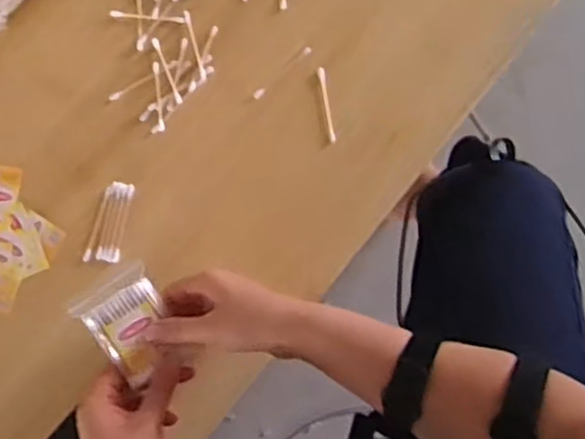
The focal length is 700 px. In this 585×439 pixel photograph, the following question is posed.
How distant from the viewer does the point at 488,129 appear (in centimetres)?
121.2

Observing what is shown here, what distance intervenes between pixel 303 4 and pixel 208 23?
0.10 metres

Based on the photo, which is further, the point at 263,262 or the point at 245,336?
the point at 263,262

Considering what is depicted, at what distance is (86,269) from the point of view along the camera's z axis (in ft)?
2.08

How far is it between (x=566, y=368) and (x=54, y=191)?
492mm

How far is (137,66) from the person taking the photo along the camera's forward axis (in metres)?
0.66

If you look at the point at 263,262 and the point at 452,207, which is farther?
the point at 452,207

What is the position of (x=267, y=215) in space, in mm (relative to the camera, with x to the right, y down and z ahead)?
(-22, -4, 627)

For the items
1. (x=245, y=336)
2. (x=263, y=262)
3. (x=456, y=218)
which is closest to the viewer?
(x=245, y=336)

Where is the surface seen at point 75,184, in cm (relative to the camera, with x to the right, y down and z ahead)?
(-20.1, -3.2, 64.7)

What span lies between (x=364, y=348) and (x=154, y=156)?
0.28 m

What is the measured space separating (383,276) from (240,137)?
243mm

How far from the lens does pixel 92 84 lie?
2.177 ft

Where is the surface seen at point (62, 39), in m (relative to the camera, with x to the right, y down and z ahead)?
(-0.222, -0.174, 0.674)

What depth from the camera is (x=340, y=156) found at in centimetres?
65.2

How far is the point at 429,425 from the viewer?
477mm

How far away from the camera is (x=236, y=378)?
0.61 metres

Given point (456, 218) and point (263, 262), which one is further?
point (456, 218)

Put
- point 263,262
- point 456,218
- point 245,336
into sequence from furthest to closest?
point 456,218, point 263,262, point 245,336

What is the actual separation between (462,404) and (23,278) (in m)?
0.40

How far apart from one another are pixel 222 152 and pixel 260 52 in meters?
0.11

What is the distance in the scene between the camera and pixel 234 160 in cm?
64.1

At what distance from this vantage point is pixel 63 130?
2.159 ft
